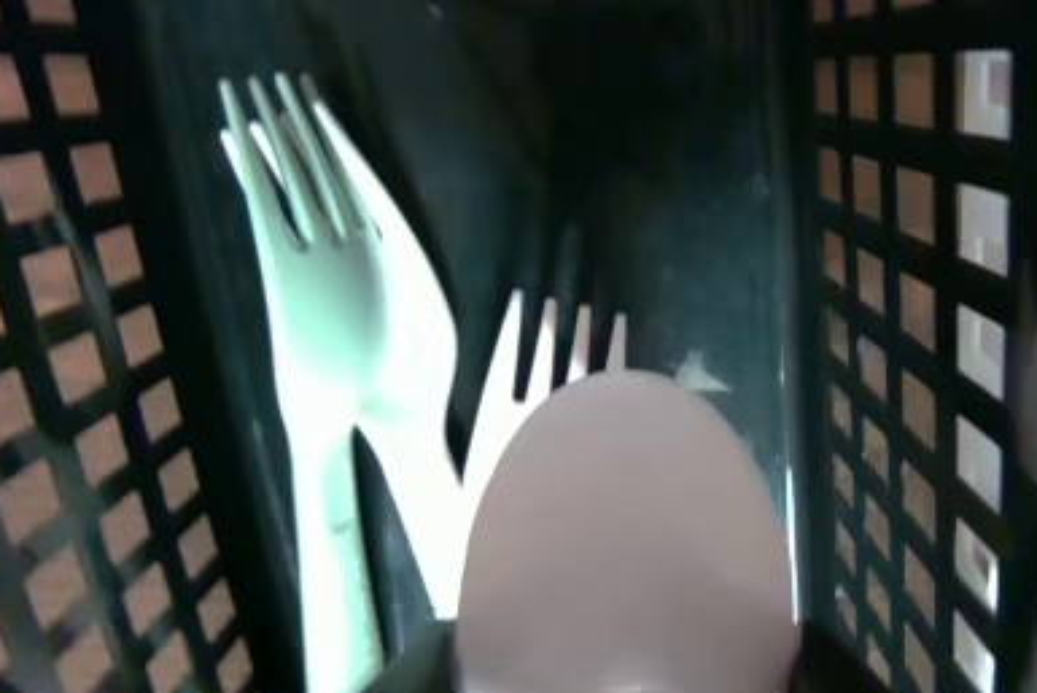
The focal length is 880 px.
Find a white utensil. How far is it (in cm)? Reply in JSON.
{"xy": [626, 629], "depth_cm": 9.2}
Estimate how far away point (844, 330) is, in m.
0.133
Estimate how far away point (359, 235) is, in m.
0.144
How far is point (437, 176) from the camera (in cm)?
14.3
